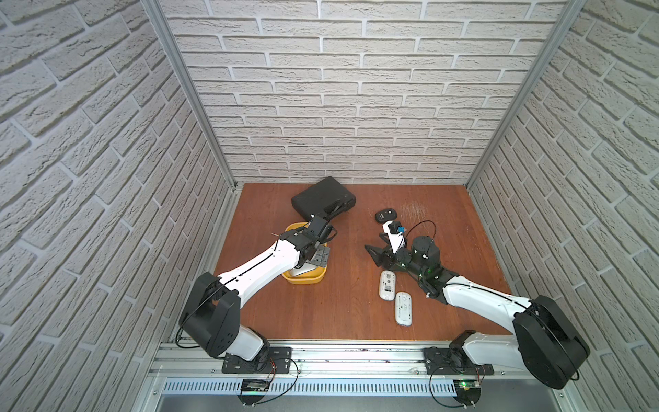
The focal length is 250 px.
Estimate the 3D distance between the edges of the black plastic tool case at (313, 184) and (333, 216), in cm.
20.2
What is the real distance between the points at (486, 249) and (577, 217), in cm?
34.9
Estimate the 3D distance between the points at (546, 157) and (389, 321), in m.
0.74
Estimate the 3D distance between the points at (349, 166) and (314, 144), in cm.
20.2
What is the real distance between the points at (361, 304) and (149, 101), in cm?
90.6
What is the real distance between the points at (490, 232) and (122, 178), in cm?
132.5
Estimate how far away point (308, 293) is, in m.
0.89
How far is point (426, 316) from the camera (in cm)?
84.6
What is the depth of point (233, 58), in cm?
83.0
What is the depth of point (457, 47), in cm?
80.5
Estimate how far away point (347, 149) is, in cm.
111.6
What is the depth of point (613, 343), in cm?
61.0
